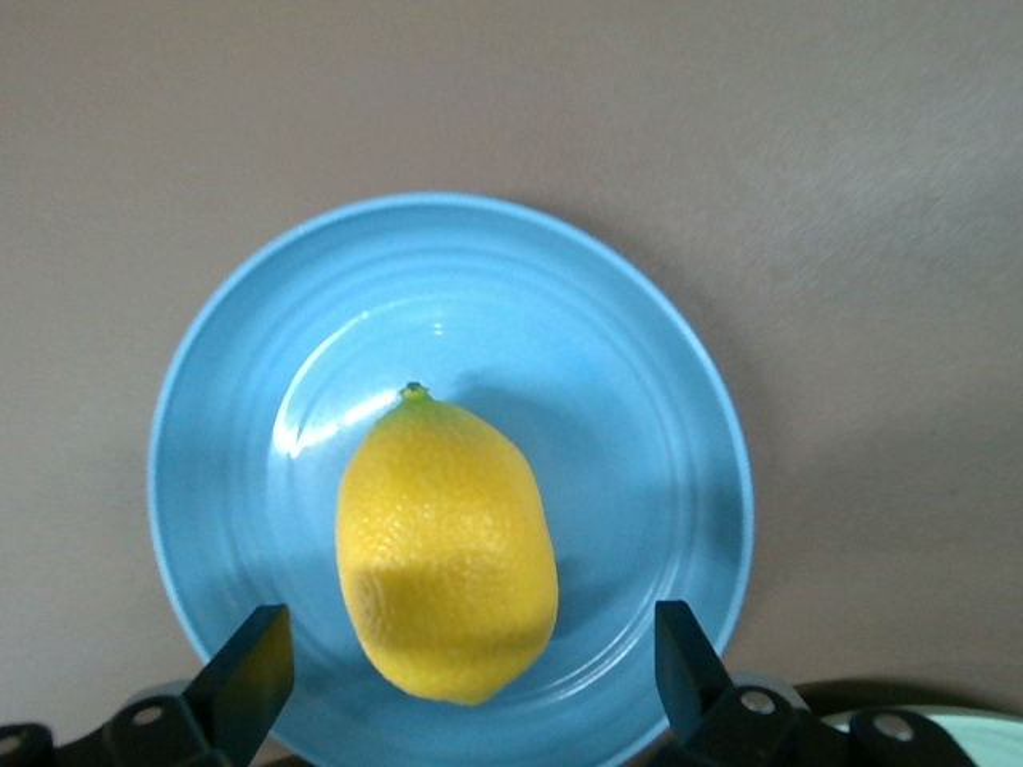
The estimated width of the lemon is 6 cm.
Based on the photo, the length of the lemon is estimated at 9 cm.
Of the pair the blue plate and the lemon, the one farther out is the blue plate.
